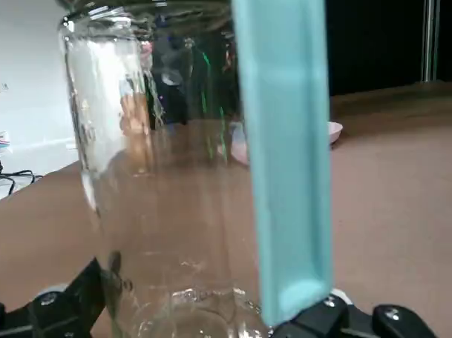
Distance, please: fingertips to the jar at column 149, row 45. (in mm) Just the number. 111
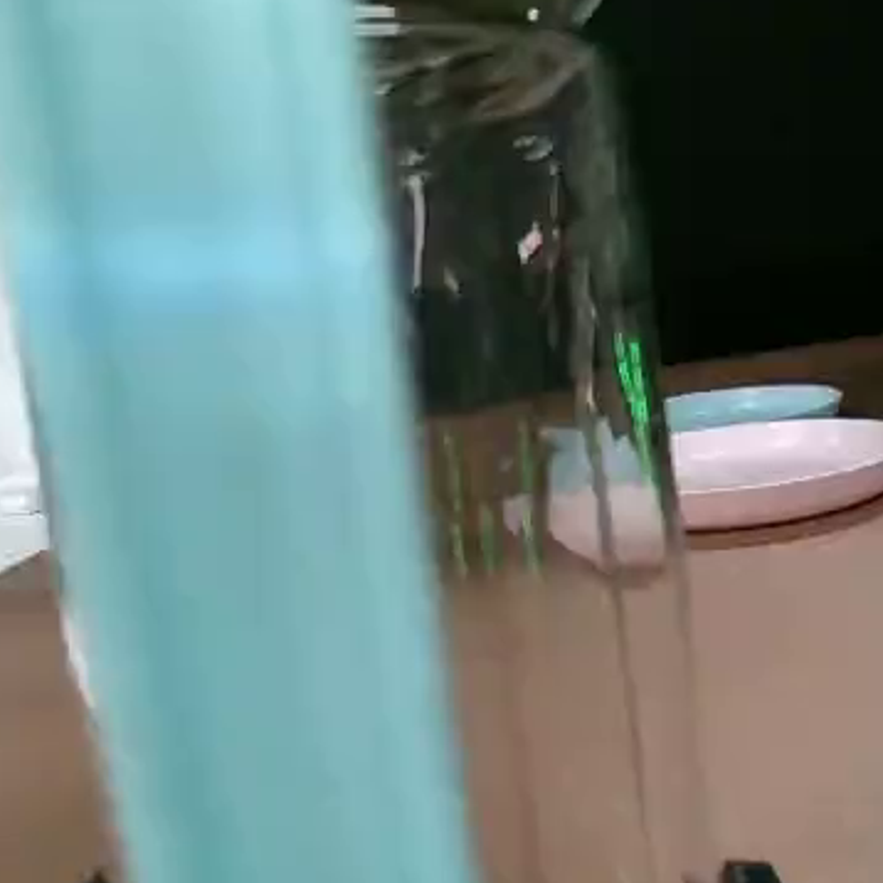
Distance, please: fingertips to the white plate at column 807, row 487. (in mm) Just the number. 337
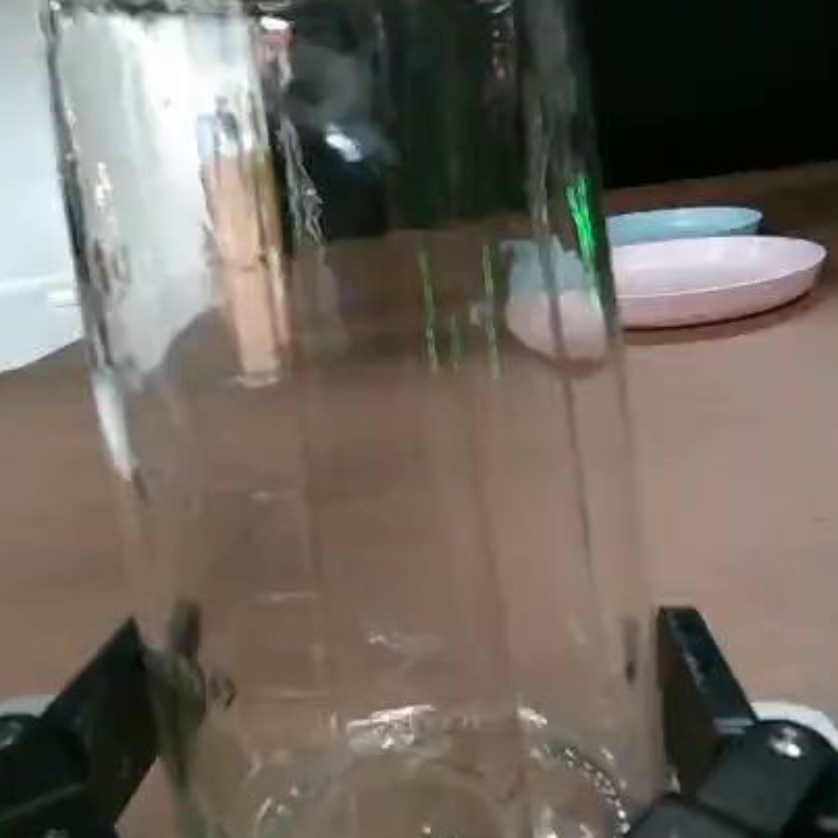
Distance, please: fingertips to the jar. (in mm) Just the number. 101
